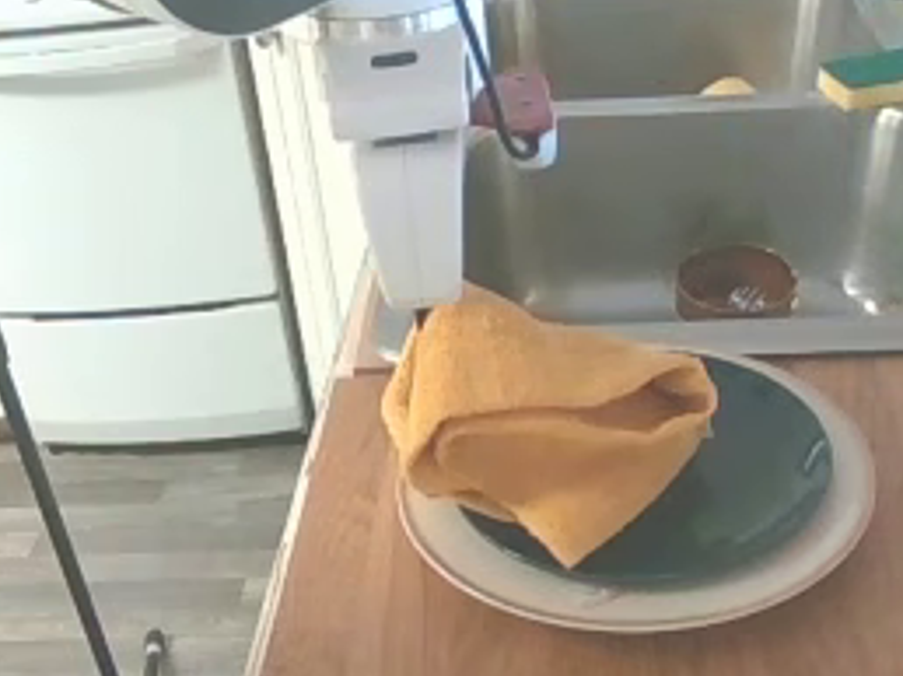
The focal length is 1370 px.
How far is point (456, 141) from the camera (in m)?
0.620
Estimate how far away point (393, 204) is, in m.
0.619
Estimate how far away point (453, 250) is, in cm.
62.5
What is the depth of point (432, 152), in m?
0.617
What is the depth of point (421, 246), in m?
0.625
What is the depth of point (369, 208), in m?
0.620
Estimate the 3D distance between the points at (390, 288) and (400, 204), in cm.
4.0
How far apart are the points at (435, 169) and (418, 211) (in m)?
0.020
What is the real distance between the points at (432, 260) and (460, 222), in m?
0.022
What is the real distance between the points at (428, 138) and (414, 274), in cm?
6.2
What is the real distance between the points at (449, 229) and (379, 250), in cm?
3.3
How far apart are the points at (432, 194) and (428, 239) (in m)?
0.021
